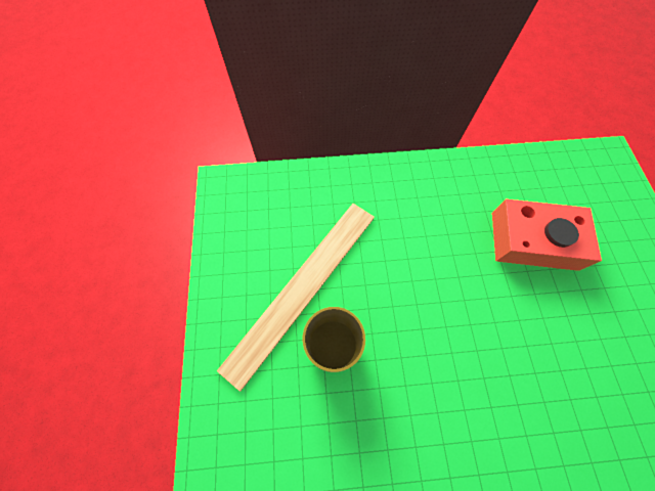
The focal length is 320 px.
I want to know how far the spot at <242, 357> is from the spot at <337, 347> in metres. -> approx. 0.10m
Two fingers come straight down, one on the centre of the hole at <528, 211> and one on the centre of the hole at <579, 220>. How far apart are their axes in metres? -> approx. 0.06m
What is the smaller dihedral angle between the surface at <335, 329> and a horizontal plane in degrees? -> approx. 0 deg
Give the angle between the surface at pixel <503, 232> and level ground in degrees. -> approx. 90 deg
